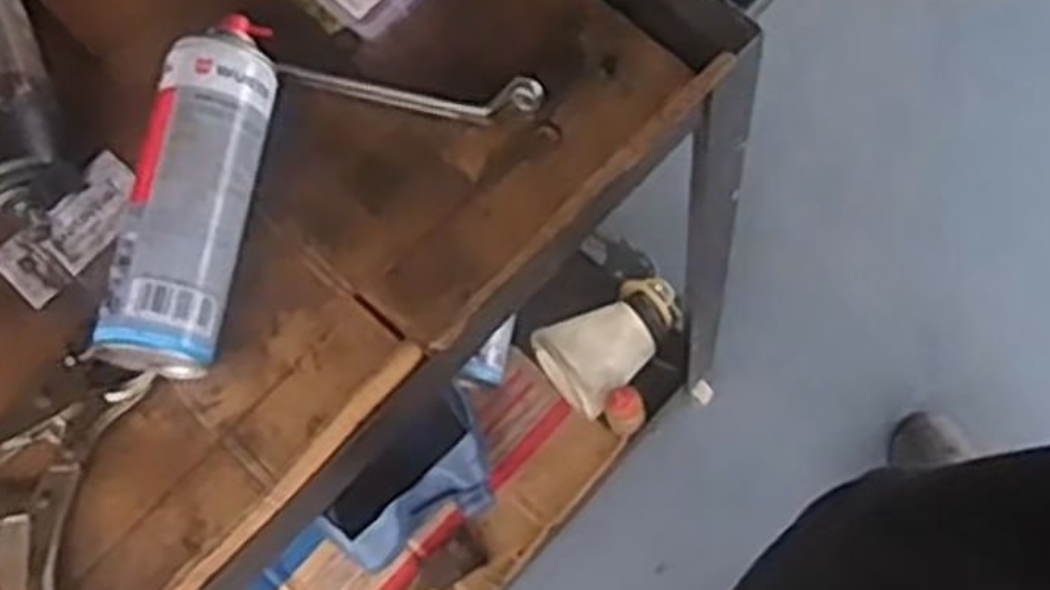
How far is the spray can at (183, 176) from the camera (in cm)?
71.5
